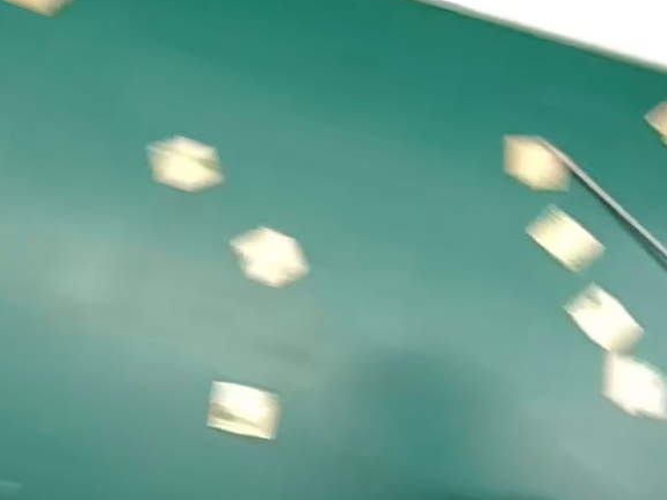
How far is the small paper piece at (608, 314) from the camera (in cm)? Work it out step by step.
Endpoints: (578, 293), (632, 348)
True size ≈ 2.8 cm
Size in pixels = √((632 - 578)² + (348 - 293)²) = 77 px
Focal length ≈ 780 px
Depth = focal length × true size / size in pixels = 780 × 2.8 / 77 = 28.4 cm
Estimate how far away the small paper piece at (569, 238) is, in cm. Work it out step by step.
Endpoints: (538, 215), (591, 263)
True size ≈ 2.6 cm
Size in pixels = √((591 - 538)² + (263 - 215)²) = 72 px
Depth = focal length × true size / size in pixels = 780 × 2.6 / 72 = 28.2 cm
